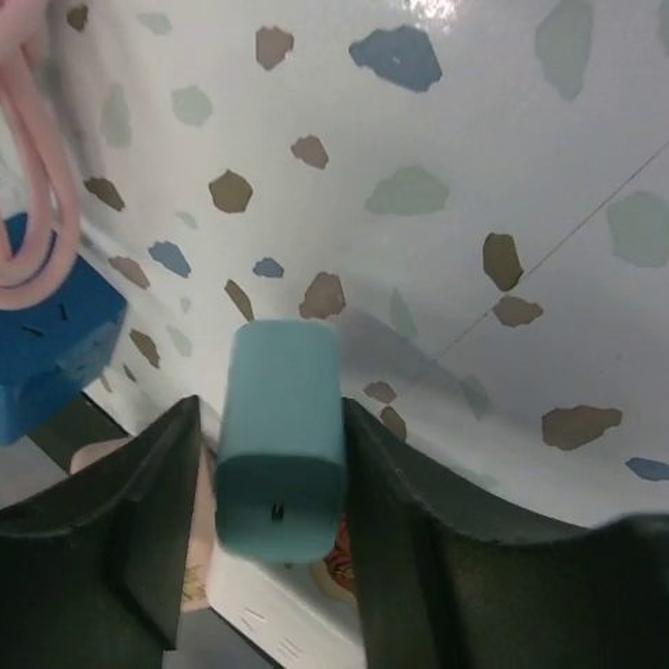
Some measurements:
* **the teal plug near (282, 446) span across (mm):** 26
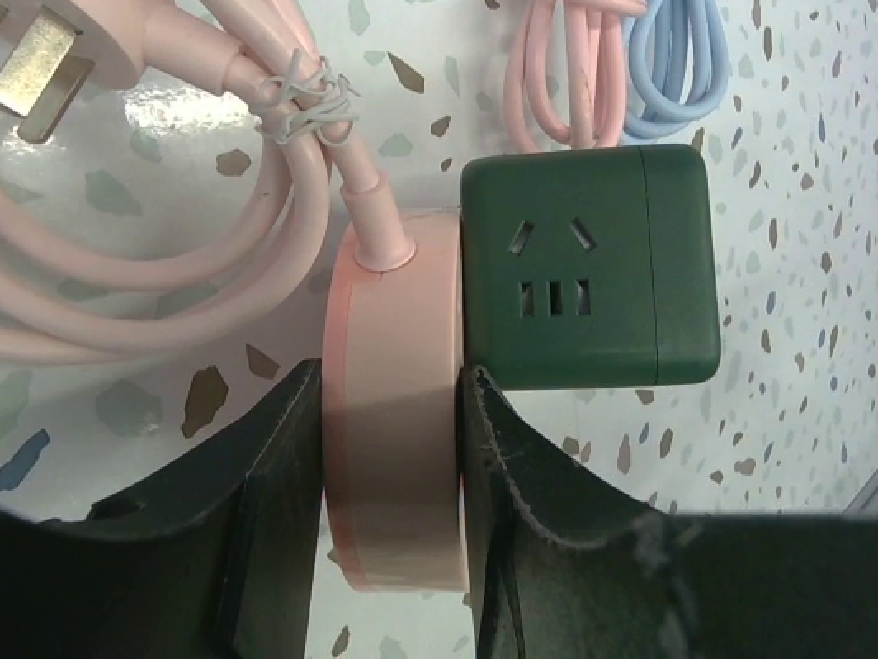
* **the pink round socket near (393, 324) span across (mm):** 26
